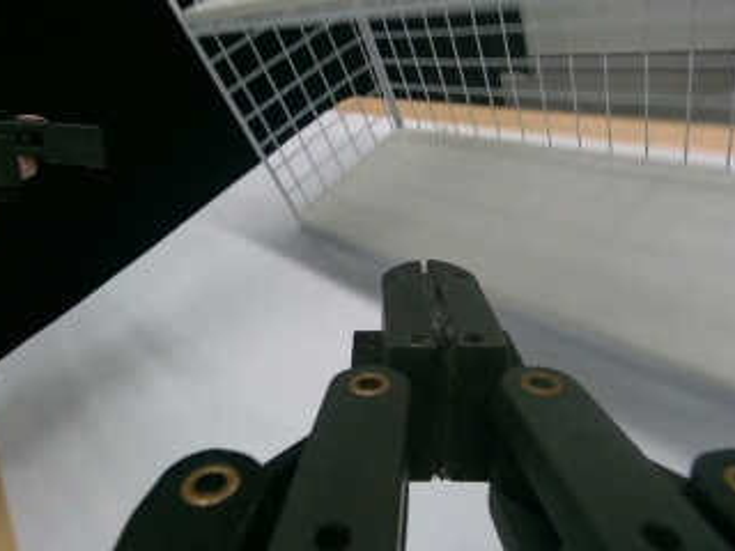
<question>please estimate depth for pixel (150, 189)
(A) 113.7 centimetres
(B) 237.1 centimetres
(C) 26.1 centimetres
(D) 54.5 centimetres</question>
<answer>A</answer>
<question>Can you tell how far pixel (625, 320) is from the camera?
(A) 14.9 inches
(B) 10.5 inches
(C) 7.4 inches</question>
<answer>B</answer>
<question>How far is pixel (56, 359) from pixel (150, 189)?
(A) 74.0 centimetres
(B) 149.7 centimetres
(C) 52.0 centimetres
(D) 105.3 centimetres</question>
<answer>A</answer>
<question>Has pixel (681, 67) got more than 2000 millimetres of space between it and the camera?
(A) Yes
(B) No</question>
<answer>B</answer>
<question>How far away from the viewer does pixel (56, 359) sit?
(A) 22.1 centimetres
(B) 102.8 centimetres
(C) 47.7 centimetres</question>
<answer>C</answer>
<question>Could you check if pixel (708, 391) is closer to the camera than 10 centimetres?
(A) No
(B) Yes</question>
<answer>A</answer>
